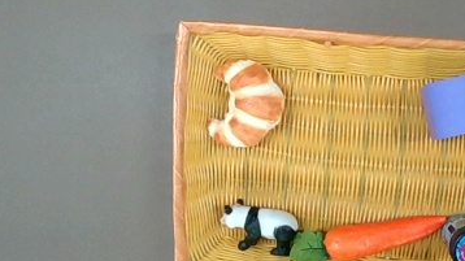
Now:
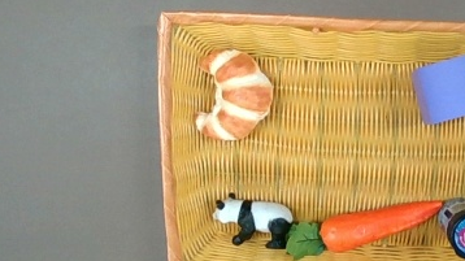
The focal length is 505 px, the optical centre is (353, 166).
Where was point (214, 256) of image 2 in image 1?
[220, 260]
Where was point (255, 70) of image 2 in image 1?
[268, 80]
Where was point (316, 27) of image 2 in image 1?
[328, 41]
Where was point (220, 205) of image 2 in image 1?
[228, 210]
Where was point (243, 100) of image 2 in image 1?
[255, 109]
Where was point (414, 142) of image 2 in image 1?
[421, 156]
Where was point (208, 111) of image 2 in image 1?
[221, 118]
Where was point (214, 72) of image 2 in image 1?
[229, 80]
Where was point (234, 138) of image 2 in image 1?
[245, 145]
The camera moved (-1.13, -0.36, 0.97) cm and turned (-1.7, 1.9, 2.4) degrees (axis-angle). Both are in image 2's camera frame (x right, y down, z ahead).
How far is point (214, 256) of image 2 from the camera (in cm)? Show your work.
Same point in image 1: (220, 260)
Lens distortion: small
Corrected for the turn = (220, 260) rotated by (1.7, -1.9, -2.4) degrees = (206, 251)
Disparity in x = 206 - 214 = -8 px, too small to triangulate
Depth by eye ≈ 56.5 cm
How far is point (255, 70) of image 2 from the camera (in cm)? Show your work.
Same point in image 1: (268, 80)
Lens distortion: small
Corrected for the turn = (268, 80) rotated by (1.7, -1.9, -2.4) degrees = (246, 68)
Disparity in x = 246 - 255 = -9 px, too small to triangulate
Depth by eye ≈ 54.3 cm
